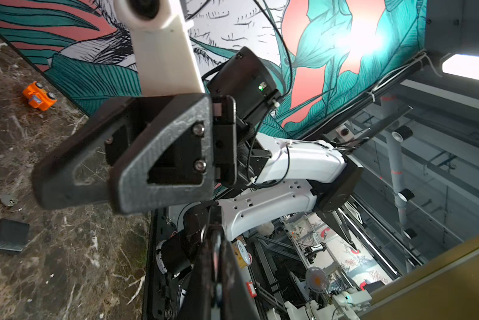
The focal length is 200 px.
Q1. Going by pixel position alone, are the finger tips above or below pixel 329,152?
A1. below

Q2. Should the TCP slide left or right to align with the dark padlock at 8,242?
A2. left

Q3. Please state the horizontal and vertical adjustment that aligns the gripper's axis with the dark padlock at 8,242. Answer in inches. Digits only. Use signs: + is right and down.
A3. (-8.7, 4.1)

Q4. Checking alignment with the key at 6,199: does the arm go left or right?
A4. left

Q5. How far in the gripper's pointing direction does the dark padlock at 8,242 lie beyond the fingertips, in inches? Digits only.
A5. 3.4

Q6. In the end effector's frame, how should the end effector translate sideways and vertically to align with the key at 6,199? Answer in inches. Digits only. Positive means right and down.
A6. (-10.0, 3.4)

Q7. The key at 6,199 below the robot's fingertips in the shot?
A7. no

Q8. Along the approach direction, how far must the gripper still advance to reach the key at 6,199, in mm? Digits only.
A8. 129

